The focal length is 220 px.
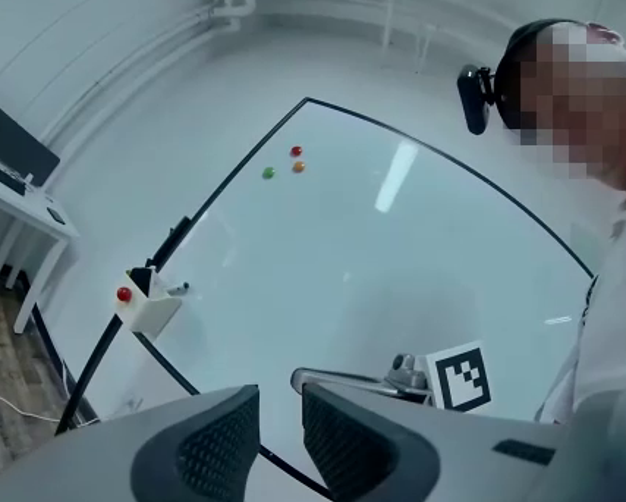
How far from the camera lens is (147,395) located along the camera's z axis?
1.206 feet

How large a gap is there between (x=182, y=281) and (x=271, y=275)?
0.737ft

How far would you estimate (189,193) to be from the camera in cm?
57.1

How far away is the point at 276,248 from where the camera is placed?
495 millimetres

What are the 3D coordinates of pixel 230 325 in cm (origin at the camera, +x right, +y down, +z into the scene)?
(-17.4, 15.8, 43.2)

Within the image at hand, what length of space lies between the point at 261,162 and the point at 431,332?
590 mm

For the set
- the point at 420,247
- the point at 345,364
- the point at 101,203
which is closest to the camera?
the point at 345,364

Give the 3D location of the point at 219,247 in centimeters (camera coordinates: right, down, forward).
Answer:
(-22.4, -1.3, 50.2)

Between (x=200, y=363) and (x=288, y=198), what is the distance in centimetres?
43.9

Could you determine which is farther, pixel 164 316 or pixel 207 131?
pixel 207 131

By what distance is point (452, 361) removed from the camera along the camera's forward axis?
0.171m

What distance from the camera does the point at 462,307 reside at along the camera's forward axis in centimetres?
43.2

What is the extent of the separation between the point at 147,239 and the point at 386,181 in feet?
2.170

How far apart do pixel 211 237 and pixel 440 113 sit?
2.706 feet

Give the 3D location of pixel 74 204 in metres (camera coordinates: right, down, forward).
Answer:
(-1.641, -0.399, 1.025)

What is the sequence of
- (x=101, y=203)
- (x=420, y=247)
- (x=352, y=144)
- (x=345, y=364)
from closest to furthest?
1. (x=345, y=364)
2. (x=420, y=247)
3. (x=352, y=144)
4. (x=101, y=203)

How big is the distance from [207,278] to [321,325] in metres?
0.282

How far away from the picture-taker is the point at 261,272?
47.5 cm

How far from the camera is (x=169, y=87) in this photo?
134.1 cm

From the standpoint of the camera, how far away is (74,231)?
2.691 ft

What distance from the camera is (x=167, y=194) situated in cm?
57.8

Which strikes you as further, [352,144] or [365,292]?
[352,144]

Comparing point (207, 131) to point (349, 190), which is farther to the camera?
point (207, 131)
